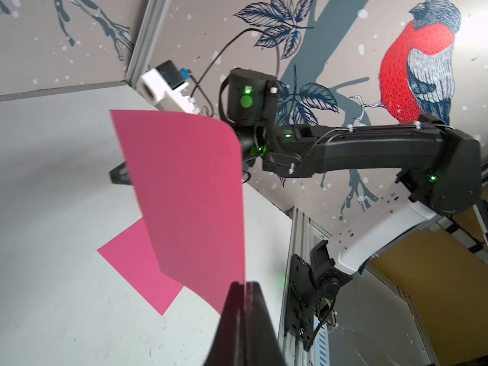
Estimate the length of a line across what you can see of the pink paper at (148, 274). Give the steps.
True size ~ 14.6 cm
Edges: (119, 234), (170, 304)
Size in pixels = sqrt((170 - 119)**2 + (304 - 234)**2) = 87 px
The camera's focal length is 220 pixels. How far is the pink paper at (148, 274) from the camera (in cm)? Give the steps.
Distance = focal length * true size / size in pixels = 220 * 14.6 / 87 = 36.9 cm
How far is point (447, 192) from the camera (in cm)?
30.6
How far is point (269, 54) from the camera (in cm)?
64.8
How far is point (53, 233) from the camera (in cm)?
33.4
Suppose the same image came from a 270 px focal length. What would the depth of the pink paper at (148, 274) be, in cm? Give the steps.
Distance = focal length * true size / size in pixels = 270 * 14.6 / 87 = 45.3 cm
